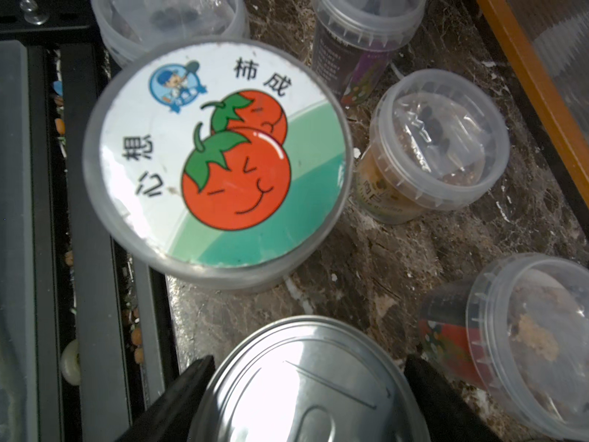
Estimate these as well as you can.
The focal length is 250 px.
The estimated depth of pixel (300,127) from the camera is 3.3 in.
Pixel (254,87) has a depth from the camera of 3.4 in.
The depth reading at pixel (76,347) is 5.3 in.
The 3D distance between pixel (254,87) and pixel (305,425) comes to 4.1 in.
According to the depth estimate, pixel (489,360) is 3.7 in from the camera.
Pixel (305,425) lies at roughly 3.0 in from the camera.
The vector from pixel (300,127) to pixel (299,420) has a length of 3.5 in.
